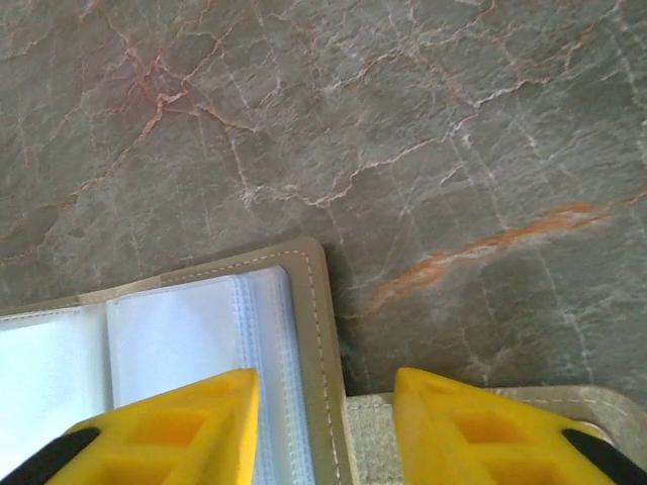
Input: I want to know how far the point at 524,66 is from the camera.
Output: 89 mm
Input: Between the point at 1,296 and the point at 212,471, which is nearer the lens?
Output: The point at 212,471
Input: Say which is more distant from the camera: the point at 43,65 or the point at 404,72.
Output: The point at 43,65
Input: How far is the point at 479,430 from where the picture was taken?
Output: 72 mm
